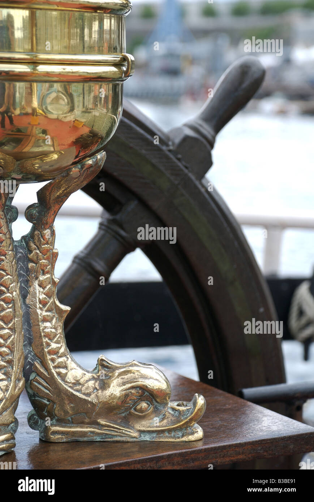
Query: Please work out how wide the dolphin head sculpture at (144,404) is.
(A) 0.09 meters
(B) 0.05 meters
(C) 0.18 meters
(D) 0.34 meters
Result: (A) 0.09 meters
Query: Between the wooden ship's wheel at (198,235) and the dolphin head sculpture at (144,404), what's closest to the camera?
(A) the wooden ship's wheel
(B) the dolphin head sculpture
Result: (B) the dolphin head sculpture
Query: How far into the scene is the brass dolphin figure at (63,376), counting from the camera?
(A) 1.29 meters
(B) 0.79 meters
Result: (A) 1.29 meters
